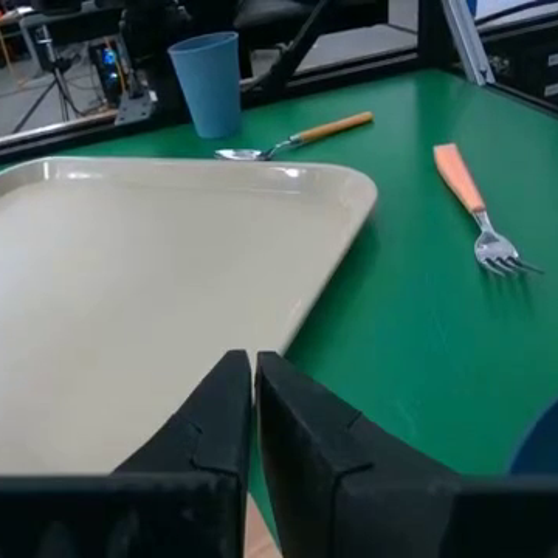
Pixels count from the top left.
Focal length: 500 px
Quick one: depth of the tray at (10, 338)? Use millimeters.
about 339 millimeters

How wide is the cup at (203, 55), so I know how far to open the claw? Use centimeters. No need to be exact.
about 6 centimeters

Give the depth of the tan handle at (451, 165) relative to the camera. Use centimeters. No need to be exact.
about 38 centimeters

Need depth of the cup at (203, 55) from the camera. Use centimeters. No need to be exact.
about 54 centimeters

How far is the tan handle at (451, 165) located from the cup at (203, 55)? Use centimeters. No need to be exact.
about 29 centimeters

